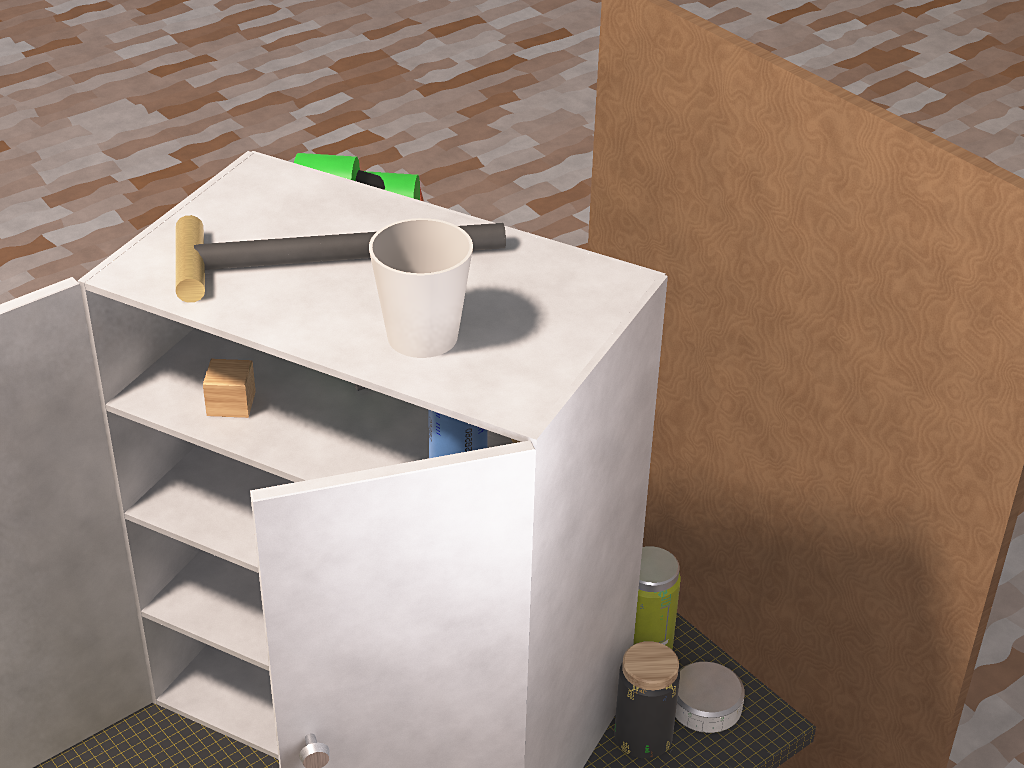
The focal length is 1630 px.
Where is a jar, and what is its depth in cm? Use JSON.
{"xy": [647, 700], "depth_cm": 178.3}
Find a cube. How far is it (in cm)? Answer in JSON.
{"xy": [229, 388], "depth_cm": 158.9}
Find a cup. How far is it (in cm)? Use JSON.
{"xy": [421, 297], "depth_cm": 140.0}
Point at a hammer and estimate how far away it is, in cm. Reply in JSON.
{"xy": [281, 251], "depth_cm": 154.7}
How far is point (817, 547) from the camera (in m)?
2.236
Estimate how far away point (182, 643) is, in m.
1.910
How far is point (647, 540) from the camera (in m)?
2.566
